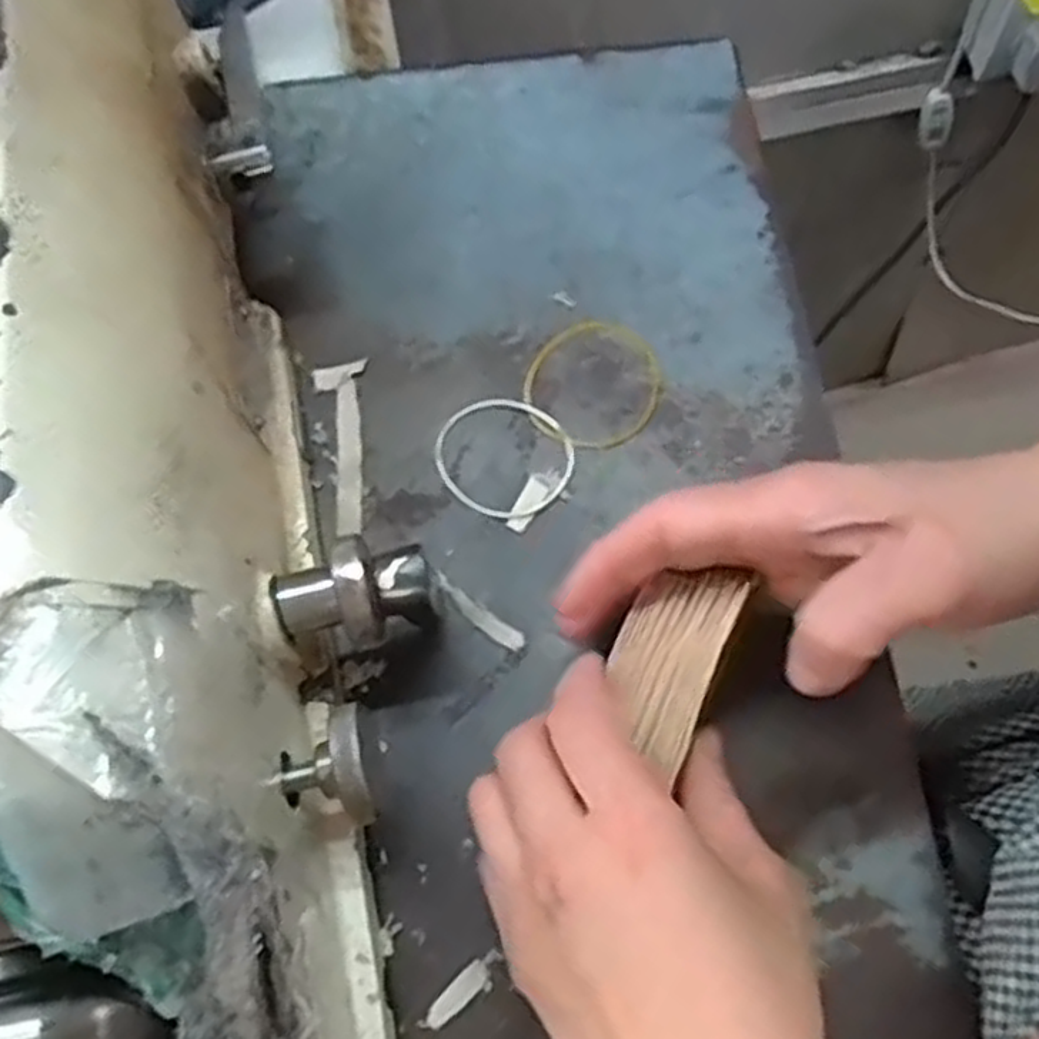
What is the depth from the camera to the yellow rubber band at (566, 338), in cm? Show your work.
Opposite edges: (549, 339), (646, 426)
True size across the view ≈ 5.1 cm
Size in the image = √((646 − 549)² + (426 − 339)²) = 130 px
Focal length ≈ 980 px
Distance = focal length × true size / size in the image = 980 × 5.1 / 130 = 38.4 cm
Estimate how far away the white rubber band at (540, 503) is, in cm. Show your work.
Opposite edges: (434, 460), (575, 460)
True size across the view ≈ 5.5 cm
Size in the image = 575 − 434 = 141 px
Distance = focal length × true size / size in the image = 980 × 5.5 / 141 = 38.2 cm
